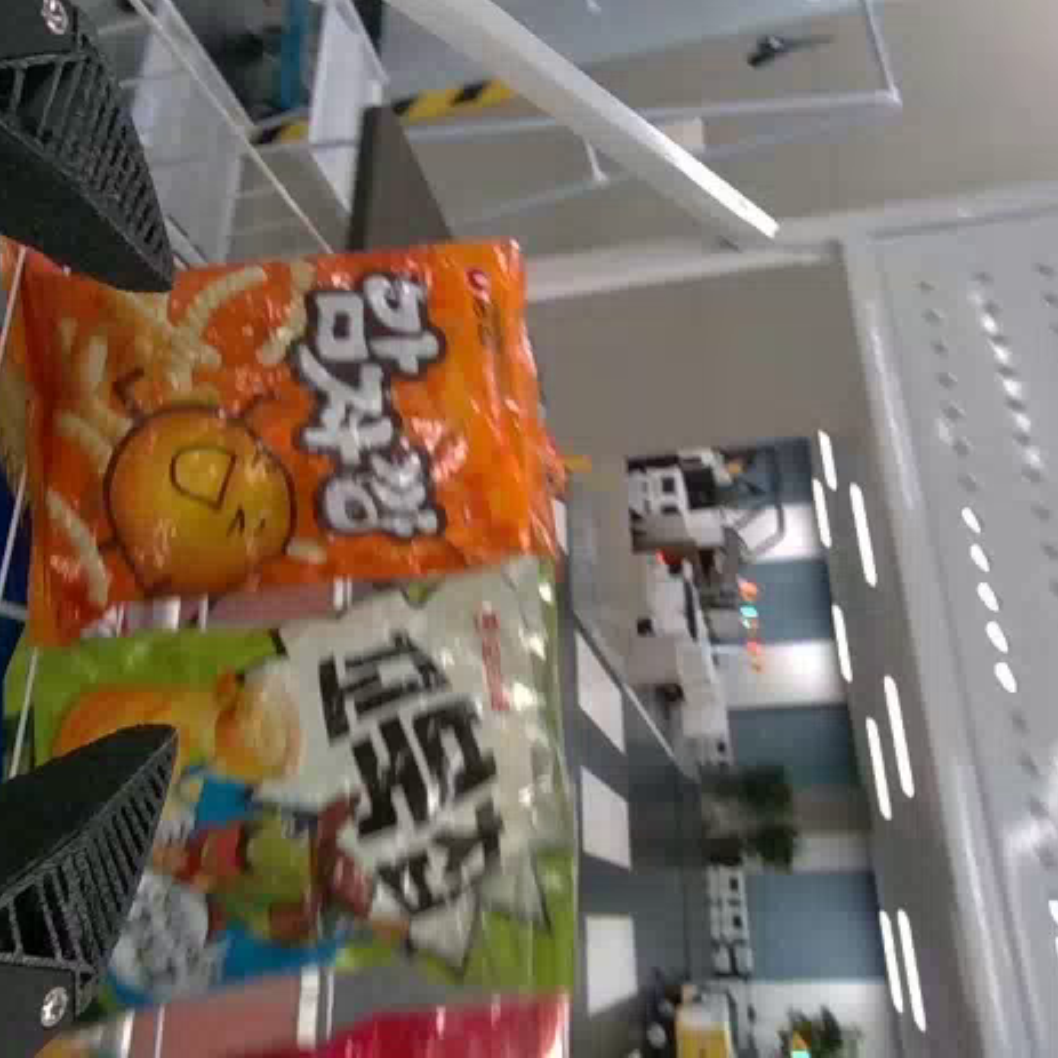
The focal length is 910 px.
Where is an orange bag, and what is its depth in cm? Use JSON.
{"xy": [314, 419], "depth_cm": 37.6}
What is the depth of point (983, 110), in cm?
178.6
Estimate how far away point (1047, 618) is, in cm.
34.4
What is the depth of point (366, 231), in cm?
127.5
